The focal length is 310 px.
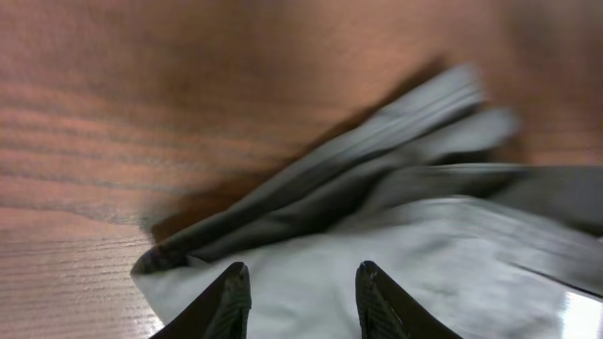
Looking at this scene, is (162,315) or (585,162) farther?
(585,162)

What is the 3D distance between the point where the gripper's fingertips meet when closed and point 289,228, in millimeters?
92

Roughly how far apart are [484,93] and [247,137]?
0.19 metres

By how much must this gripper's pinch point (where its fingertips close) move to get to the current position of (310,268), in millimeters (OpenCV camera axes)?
(5, 26, 90)

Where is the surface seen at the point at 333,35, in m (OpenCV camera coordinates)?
(0.019, -0.086, 0.194)

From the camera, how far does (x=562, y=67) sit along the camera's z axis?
0.27m

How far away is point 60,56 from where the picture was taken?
14.8 centimetres

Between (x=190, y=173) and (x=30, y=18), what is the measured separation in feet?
0.34

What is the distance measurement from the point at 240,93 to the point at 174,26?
4.9 centimetres

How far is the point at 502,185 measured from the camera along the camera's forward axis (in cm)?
22.6

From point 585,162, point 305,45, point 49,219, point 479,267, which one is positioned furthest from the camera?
point 585,162

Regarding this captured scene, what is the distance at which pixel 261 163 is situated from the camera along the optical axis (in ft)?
0.60

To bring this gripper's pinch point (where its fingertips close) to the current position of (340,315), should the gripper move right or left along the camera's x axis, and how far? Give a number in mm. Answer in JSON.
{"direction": "right", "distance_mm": 25}

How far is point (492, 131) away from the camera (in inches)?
9.29

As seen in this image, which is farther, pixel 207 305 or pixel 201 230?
pixel 201 230

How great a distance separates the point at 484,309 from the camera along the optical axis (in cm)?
24.5

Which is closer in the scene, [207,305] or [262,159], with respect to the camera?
[207,305]

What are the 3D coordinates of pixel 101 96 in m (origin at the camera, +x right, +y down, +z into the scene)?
(-0.103, -0.038, 0.155)

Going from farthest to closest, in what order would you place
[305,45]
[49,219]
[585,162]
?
1. [585,162]
2. [305,45]
3. [49,219]

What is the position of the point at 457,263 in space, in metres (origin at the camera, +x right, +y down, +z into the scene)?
(0.115, 0.070, 0.228)

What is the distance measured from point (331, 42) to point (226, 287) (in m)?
0.17

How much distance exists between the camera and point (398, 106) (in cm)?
21.1

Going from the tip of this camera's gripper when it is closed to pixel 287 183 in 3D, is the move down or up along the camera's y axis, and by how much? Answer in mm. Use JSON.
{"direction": "up", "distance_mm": 26}

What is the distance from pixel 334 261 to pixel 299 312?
0.124 feet

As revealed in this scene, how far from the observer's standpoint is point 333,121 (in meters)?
0.20

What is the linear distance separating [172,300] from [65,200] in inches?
2.95

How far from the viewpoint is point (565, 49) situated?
0.27 metres
